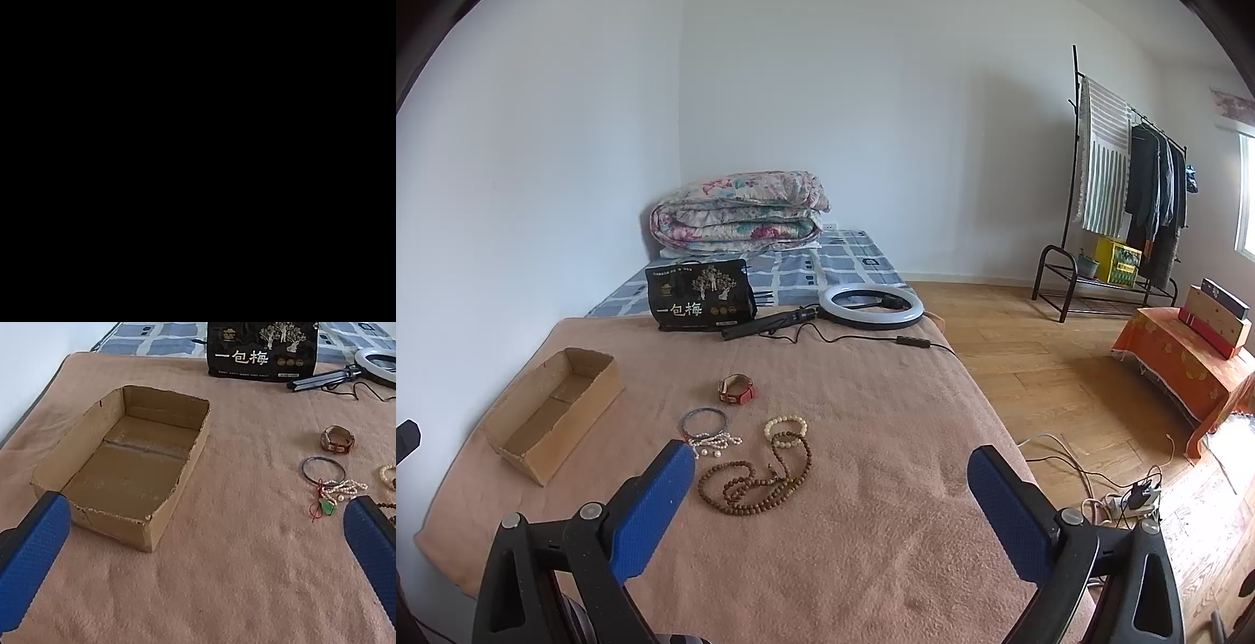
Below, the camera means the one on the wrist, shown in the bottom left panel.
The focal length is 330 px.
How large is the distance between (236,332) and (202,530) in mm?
432

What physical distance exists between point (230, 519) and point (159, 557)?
4.06 inches

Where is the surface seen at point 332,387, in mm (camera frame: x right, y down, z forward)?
(303, -204, 681)

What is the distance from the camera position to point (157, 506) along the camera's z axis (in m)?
0.436

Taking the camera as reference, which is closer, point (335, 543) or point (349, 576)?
point (349, 576)

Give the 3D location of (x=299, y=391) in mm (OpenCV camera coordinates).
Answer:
(216, -187, 662)

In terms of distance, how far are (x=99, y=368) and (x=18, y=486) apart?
0.383m

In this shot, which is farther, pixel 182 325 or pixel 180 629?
pixel 182 325

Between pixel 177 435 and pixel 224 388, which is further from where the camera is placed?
pixel 224 388

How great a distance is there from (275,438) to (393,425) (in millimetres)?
256

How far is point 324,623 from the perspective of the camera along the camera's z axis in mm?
321

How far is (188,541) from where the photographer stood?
0.404 metres

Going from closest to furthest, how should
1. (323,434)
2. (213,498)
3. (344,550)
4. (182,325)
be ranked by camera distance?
(344,550)
(213,498)
(323,434)
(182,325)

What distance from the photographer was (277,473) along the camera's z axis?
1.599 ft

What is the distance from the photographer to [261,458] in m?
0.514

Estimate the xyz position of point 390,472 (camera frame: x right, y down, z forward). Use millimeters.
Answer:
(309, -1, 478)

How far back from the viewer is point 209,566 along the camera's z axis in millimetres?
379

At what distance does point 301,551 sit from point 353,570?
0.070 metres

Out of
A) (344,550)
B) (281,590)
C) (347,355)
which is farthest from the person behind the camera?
(347,355)

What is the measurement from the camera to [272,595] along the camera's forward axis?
351mm

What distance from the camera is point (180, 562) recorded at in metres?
0.383

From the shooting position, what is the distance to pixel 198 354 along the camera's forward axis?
31.49 inches

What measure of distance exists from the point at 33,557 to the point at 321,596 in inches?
12.96
